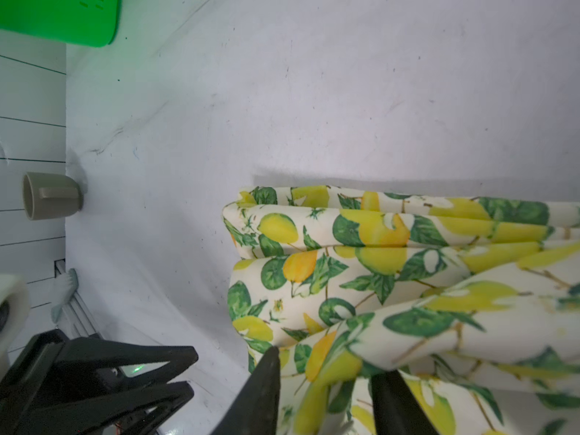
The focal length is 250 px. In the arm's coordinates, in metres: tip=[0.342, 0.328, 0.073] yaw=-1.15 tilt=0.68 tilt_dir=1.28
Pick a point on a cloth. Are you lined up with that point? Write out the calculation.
Cloth: at (404, 291)
Spot straight below the gripper: (371, 306)
Offset right in the picture ~ 0.025 m
Offset up in the picture ~ 0.021 m
Picture right, in the arm's axes = (cos(yaw), sin(yaw)) = (cos(-1.15), sin(-1.15)) = (0.408, -0.913)
Picture up, in the arm's axes = (-sin(yaw), cos(yaw)) = (0.913, 0.408)
Move = offset right * picture right + offset up * picture up = 0.025 * (0.408, -0.913) + 0.021 * (0.913, 0.408) = (0.029, -0.014) m
Goal = tip + move = (0.342, 0.328) + (0.029, -0.014) = (0.371, 0.314) m
Distance to move = sqrt(0.029**2 + (-0.014)**2) = 0.032 m
Lined up (within 0.02 m)? 0.032 >= 0.02, so no
